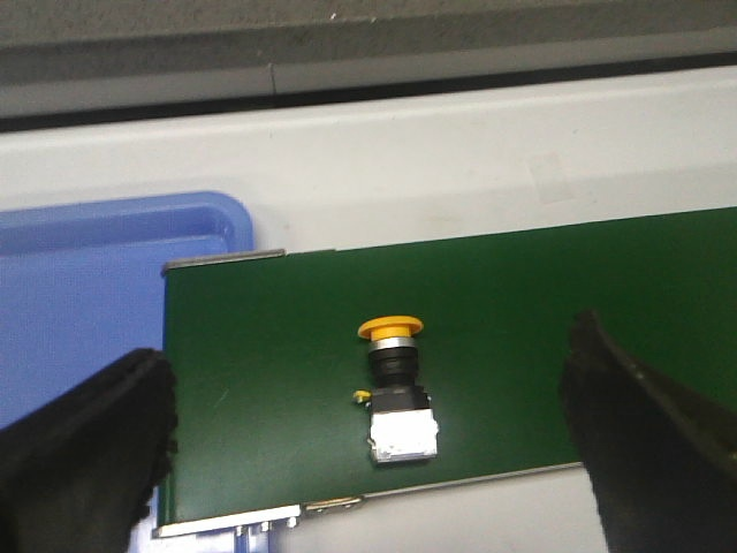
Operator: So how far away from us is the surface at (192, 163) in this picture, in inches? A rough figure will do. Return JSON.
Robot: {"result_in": 19}
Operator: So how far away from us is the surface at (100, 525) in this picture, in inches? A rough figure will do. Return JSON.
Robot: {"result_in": 3}
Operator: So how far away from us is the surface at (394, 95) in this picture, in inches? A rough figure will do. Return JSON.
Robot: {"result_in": 20}
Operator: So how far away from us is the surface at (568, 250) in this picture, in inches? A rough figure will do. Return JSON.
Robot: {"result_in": 15}
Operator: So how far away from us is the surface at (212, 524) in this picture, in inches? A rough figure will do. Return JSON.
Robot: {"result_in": 12}
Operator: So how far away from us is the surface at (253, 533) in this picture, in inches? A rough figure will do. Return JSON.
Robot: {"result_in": 12}
